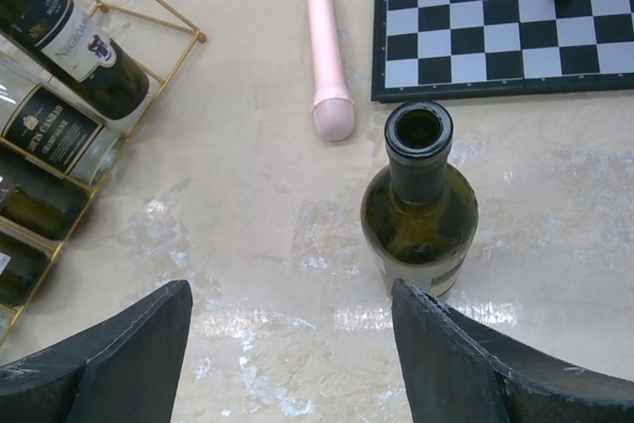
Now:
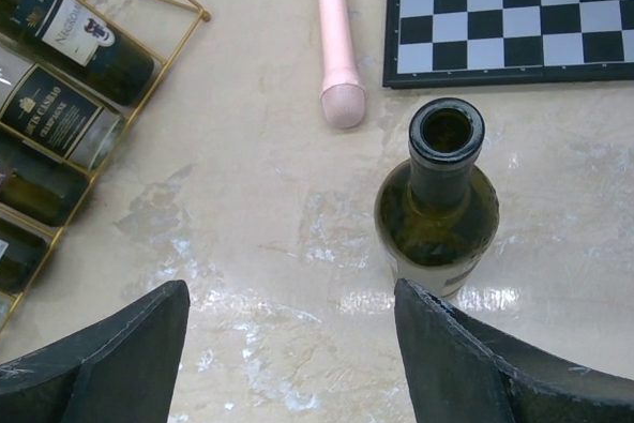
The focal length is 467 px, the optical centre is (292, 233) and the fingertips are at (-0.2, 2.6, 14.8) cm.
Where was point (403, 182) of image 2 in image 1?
[385, 184]
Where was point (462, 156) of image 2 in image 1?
[433, 152]
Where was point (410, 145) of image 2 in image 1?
[386, 144]
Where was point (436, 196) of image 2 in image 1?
[414, 193]
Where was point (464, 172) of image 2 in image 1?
[437, 169]
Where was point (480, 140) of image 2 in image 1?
[449, 137]
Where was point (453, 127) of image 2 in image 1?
[426, 128]
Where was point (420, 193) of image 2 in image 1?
[400, 191]
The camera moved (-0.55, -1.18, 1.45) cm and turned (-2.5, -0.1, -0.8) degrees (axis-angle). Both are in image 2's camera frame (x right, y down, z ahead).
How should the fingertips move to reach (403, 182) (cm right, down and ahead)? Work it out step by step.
Match in image 1: (385, 184)
Lens distortion: small
Corrected for the turn = (385, 184) rotated by (2.5, 0.1, 0.8) degrees = (387, 165)
Shift in y = 165 - 182 = -17 px
Pixels from centre = 165 - 233 = -68 px
Depth = (focal length * move down - pixels from centre * move ahead) / shift = (467 * (-1.18) - (-68) * 1.45) / (-17) = (-551.06 - (-98.6)) / (-17) = -452.46 / (-17) = 26.6 cm
Right of the camera = (x - centre x) * depth / focal length = (403 - 292) * 26.6 / 467 = 6.3 cm
Down from the camera = (y - centre y) * depth / focal length = (182 - 233) * 26.6 / 467 = -2.9 cm
Offset = (right, down, depth) - fingertips = (6.3, -2.9, 26.6) - (-0.2, 2.6, 14.8) = (6.5, -5.5, 11.8) cm
Between the fingers? no
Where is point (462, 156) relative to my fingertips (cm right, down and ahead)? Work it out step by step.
Match in image 1: (433, 152)
Lens distortion: small
Corrected for the turn = (433, 152) rotated by (2.5, 0.1, 0.8) degrees = (436, 133)
Shift in x = 436 - 462 = -26 px
Pixels from centre = 436 - 292 = 144 px
Depth = (focal length * move right - pixels from centre * move ahead) / shift = (467 * (-0.55) - 144 * 1.45) / (-26) = (-256.85 - 208.8) / (-26) = -465.65 / (-26) = 17.9 cm
Right of the camera = (x - centre x) * depth / focal length = (462 - 292) * 17.9 / 467 = 6.5 cm
Down from the camera = (y - centre y) * depth / focal length = (156 - 233) * 17.9 / 467 = -3.0 cm
Offset = (right, down, depth) - fingertips = (6.5, -3.0, 17.9) - (-0.2, 2.6, 14.8) = (6.7, -5.6, 3.1) cm
Between the fingers? no
